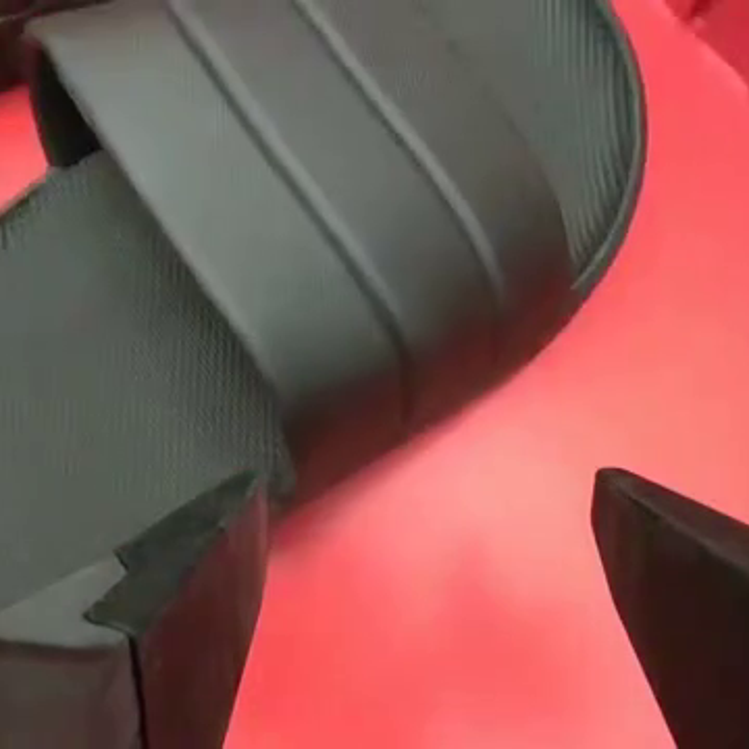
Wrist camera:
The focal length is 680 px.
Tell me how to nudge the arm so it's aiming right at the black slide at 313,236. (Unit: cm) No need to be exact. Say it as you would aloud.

two centimetres to the left / four centimetres up

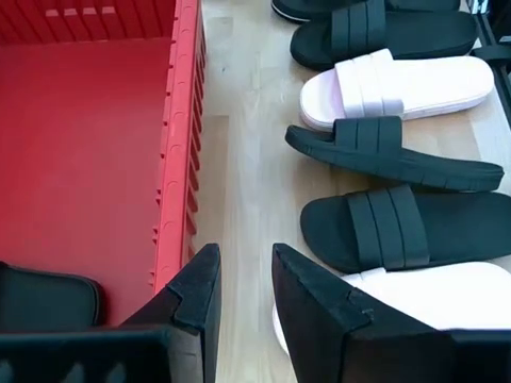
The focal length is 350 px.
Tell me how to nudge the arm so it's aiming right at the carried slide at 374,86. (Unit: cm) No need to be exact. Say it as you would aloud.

twenty centimetres to the right / four centimetres up

